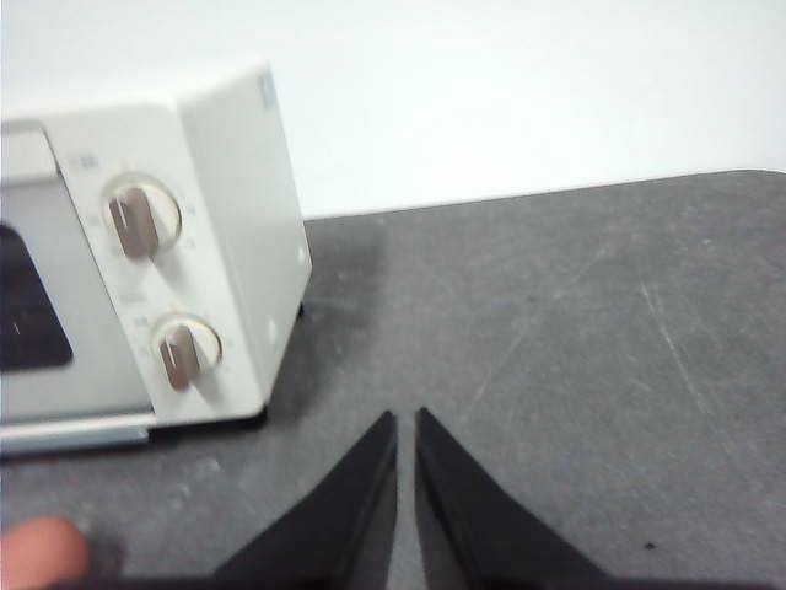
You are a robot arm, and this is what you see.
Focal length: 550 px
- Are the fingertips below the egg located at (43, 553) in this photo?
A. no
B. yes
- A. no
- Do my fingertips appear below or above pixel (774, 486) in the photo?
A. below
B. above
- B. above
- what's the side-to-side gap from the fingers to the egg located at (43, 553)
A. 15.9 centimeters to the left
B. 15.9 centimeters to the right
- A. 15.9 centimeters to the left
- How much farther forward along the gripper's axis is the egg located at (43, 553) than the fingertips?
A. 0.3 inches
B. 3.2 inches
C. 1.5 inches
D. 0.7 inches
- B. 3.2 inches
